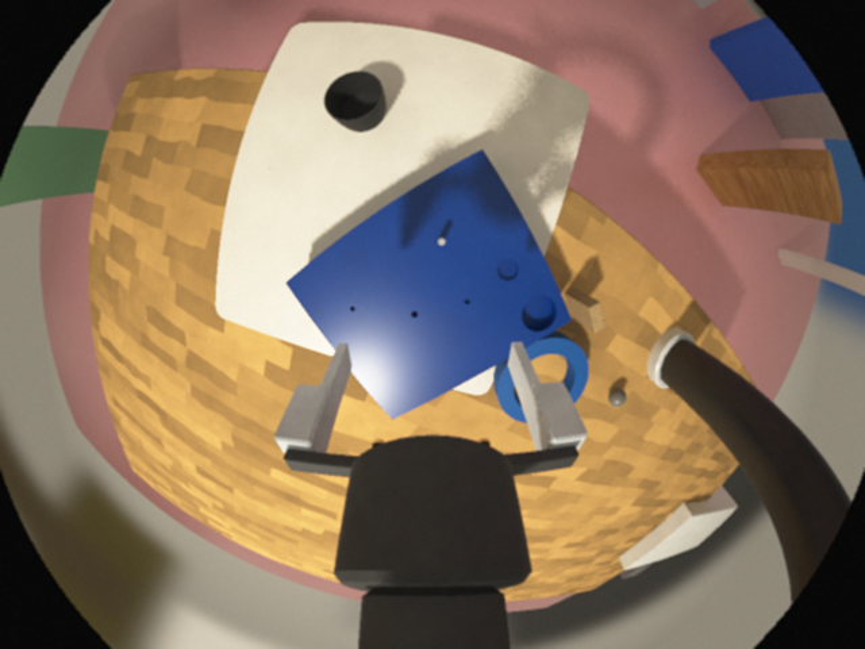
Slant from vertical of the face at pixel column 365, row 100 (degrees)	89
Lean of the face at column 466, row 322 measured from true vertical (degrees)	90
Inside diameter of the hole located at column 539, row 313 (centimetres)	3.5
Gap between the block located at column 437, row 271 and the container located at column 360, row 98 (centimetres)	7.8
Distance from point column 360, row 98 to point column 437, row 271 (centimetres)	19.6
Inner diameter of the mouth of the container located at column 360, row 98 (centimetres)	5.1
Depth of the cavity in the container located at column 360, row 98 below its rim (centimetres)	4.0
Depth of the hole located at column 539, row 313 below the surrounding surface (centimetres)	1.2
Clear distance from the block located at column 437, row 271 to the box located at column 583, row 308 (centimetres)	1.8
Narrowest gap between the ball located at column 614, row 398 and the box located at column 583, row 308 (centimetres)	13.3
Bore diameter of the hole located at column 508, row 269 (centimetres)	1.9
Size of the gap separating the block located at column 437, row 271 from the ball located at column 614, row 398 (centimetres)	16.1
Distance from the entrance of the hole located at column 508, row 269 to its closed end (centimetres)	0.4
